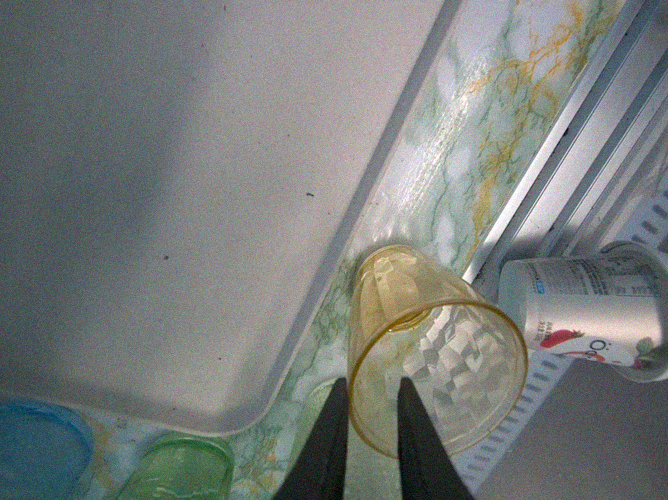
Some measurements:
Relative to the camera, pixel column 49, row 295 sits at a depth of 17 cm.
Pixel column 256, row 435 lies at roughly 22 cm from the camera.
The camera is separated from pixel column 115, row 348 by 18 cm.
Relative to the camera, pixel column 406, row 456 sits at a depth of 7 cm.
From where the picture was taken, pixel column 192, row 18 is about 13 cm away.
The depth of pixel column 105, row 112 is 14 cm.
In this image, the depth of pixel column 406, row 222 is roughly 17 cm.
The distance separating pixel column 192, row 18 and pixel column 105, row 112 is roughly 6 cm.
